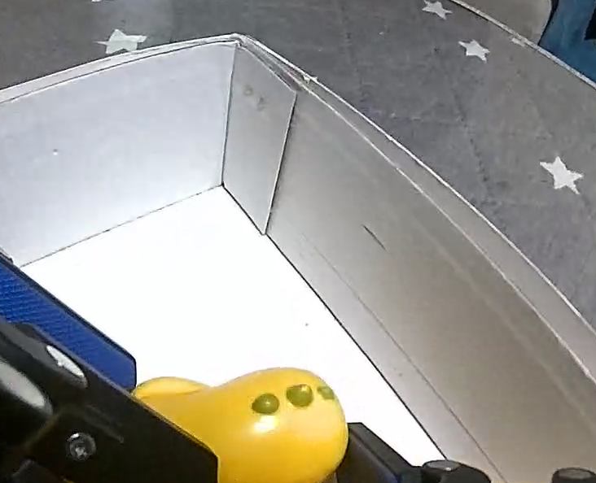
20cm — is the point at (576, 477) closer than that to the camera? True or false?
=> True.
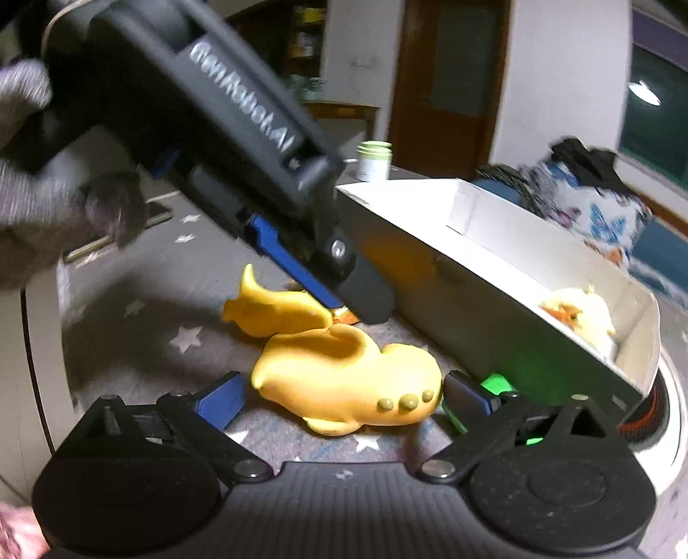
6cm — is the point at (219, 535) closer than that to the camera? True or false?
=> True.
